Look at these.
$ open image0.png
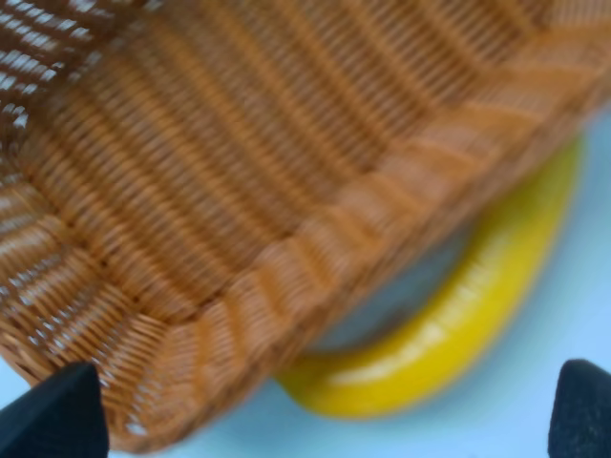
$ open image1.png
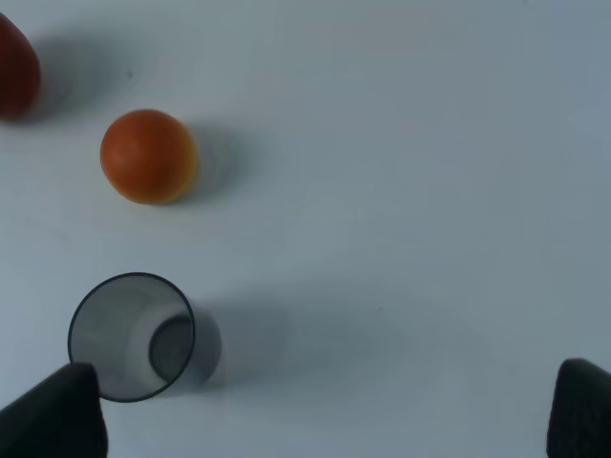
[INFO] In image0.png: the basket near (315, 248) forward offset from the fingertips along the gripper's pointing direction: 121 millimetres.
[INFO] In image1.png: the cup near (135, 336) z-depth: 381 millimetres.
